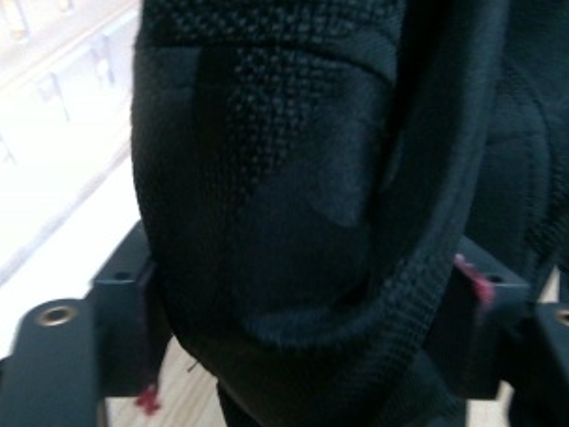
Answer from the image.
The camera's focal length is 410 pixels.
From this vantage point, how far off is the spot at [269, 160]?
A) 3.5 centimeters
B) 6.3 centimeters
B
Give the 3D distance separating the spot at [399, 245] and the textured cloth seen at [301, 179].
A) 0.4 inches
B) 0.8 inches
B
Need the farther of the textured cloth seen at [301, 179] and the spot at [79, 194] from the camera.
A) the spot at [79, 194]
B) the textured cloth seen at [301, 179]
A
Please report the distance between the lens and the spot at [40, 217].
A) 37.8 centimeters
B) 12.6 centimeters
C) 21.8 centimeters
C
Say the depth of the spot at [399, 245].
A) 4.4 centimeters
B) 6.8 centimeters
B
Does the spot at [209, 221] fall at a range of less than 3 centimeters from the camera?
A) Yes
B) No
B
